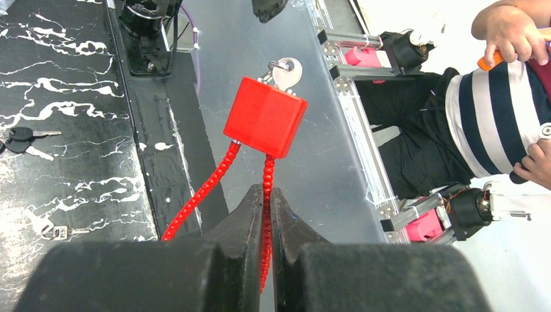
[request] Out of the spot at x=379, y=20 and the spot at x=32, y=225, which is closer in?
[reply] The spot at x=32, y=225
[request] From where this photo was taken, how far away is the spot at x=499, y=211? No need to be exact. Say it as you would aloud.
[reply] Thirty inches
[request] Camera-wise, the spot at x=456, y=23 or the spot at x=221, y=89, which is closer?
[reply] The spot at x=221, y=89
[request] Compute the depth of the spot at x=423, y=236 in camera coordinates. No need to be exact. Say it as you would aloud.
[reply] Thirty inches
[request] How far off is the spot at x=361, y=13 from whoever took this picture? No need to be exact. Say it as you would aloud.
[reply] Eighty-nine inches
